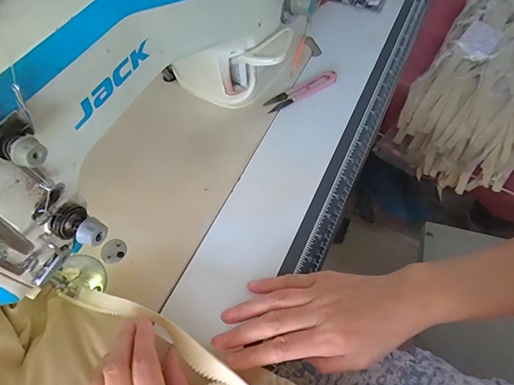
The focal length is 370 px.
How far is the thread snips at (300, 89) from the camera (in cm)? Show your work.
Endpoints: (263, 105), (333, 70)
Physical size ≈ 9.9 cm
Apparent size = √((333 − 263)² + (105 − 70)²) = 78 px
Distance from the camera = focal length × physical size ÷ apparent size = 370 × 9.9 ÷ 78 = 47.0 cm
